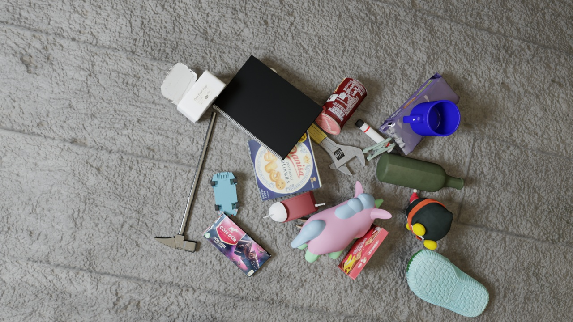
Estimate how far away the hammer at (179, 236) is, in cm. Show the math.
Edges: (216, 112), (157, 241)
Real size across the view ≈ 32.5 cm
Apparent size = √((216 - 157)² + (241 - 112)²) = 142 px
Focal length ≈ 410 px
Depth = focal length · real size / apparent size = 410 · 32.5 / 142 = 93.8 cm
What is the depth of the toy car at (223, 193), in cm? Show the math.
Edges: (225, 171), (229, 215)
Real size across the view ≈ 10.2 cm
Apparent size = √((229 - 225)² + (215 - 171)²) = 44 px
Depth = focal length · real size / apparent size = 410 · 10.2 / 44 = 95.0 cm
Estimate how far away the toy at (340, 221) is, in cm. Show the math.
Edges: (304, 256), (375, 202)
Real size across the view ≈ 19.9 cm
Apparent size = √((375 - 304)² + (256 - 202)²) = 89 px
Depth = focal length · real size / apparent size = 410 · 19.9 / 89 = 91.7 cm
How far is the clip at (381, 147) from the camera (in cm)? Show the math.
Edges: (366, 157), (395, 144)
Real size across the view ≈ 7.7 cm
Apparent size = √((395 - 366)² + (157 - 144)²) = 32 px
Depth = focal length · real size / apparent size = 410 · 7.7 / 32 = 98.7 cm
